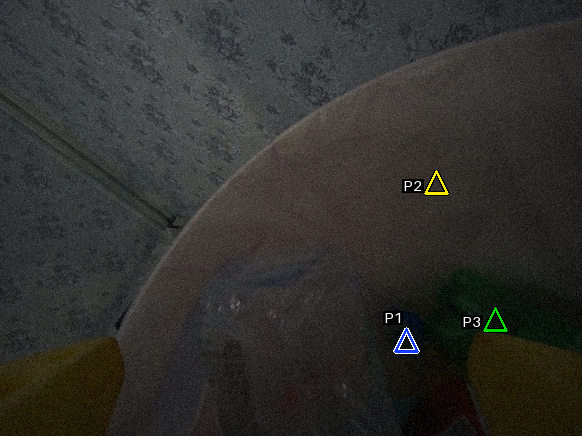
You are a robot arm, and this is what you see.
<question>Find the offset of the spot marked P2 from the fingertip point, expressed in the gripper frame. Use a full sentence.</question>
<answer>Getting the fingertips onto the spot marked P2 requires moving 79 mm right, 7 mm up and 116 mm forward.</answer>
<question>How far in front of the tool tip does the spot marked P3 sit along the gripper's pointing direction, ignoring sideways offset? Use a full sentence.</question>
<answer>In the pointing direction, the distance still to close between the jaws and the spot marked P3 is 113 mm.</answer>
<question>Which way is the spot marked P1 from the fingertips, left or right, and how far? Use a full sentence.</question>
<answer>Taken left-right from the claw, the spot marked P1 is located 76 mm right.</answer>
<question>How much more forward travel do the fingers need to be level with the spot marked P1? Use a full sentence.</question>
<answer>Depth-wise, along the approach, the spot marked P1 lies in front of the fingers by 111 mm.</answer>
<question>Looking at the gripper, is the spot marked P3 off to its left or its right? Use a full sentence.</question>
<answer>With respect to the fingers, the spot marked P3 is located on the right.</answer>
